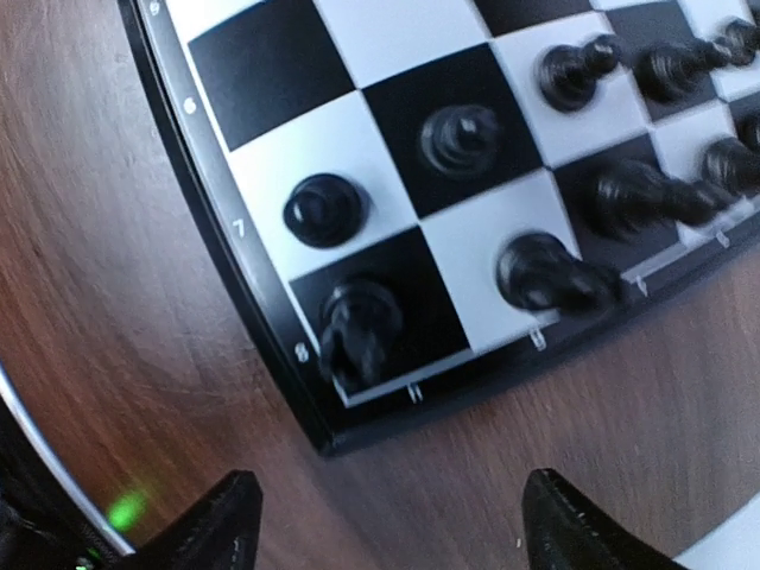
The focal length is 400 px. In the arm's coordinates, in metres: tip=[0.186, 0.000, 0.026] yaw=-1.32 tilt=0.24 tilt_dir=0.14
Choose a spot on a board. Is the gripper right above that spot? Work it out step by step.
Board: pixel (273, 94)
Spot straight below the gripper: (390, 448)
Gap right in the picture ≈ -0.024 m
Gap up in the picture ≈ 0.097 m
Picture right, in the arm's axes = (cos(yaw), sin(yaw)) = (cos(-1.32), sin(-1.32)) = (0.248, -0.969)
Picture up, in the arm's axes = (-sin(yaw), cos(yaw)) = (0.969, 0.248)
Move = gap right × picture right + gap up × picture up = -0.024 × (0.248, -0.969) + 0.097 × (0.969, 0.248) = (0.088, 0.047) m
Goal = tip + move = (0.186, 0.000) + (0.088, 0.047) = (0.274, 0.047) m
Distance to move = √(0.088² + 0.047²) = 0.100 m
Lined up (within 0.02 m)? 0.100 ≥ 0.02, so no
